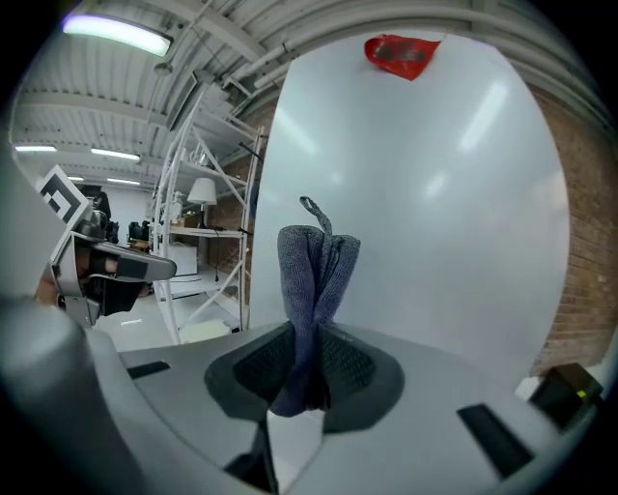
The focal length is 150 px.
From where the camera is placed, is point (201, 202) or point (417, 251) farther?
point (201, 202)

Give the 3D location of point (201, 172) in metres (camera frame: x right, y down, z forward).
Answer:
(-0.729, -0.535, 0.797)

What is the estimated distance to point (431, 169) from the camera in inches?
4.87

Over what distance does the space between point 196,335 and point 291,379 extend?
983mm

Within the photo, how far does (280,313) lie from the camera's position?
229 millimetres

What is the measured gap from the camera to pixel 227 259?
1.425 metres

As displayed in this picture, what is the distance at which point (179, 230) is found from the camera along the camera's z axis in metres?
0.710

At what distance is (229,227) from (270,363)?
1594 mm

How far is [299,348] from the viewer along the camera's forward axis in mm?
96

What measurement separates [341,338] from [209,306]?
1.759 m

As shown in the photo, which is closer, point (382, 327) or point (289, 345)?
point (289, 345)

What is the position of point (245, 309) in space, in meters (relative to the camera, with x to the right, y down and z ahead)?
(-0.556, 0.519, 1.192)

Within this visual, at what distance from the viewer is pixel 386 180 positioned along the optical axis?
0.149 meters

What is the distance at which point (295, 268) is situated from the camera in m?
0.103

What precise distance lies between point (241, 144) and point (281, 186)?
678 millimetres

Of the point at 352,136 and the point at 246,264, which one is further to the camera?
the point at 246,264

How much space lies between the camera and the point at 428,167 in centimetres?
12.5

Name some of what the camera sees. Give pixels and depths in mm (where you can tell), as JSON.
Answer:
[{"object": "cloth", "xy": [314, 276], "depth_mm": 105}, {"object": "fridge", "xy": [444, 203]}]
